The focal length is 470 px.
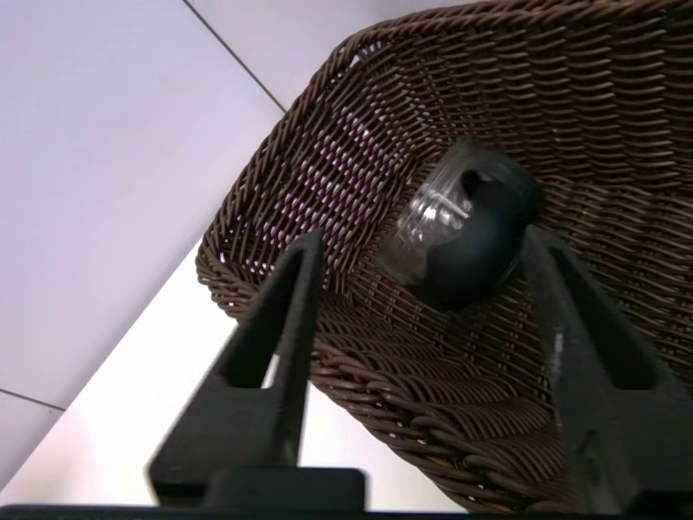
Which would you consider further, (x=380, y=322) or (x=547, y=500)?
(x=380, y=322)

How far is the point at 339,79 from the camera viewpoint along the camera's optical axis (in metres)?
0.317

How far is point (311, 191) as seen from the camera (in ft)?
1.053

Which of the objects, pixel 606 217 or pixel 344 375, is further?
pixel 606 217

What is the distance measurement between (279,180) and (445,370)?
0.163 m

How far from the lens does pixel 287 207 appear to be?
1.027 feet

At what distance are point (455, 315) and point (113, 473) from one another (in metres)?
0.310

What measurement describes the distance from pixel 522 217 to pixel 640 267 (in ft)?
0.209

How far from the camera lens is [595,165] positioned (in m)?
0.251

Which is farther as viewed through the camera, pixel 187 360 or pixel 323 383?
pixel 187 360

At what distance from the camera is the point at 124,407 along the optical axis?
43.0cm

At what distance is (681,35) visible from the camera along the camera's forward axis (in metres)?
0.177

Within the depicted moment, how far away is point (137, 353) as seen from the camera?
46.8cm

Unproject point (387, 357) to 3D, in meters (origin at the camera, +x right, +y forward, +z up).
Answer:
(0.017, 0.196, -0.041)

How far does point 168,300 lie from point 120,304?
2.61 inches

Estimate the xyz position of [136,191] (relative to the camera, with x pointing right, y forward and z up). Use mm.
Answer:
(-213, 495, 70)

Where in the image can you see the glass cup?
(456,222)

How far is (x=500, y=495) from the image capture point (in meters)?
0.120
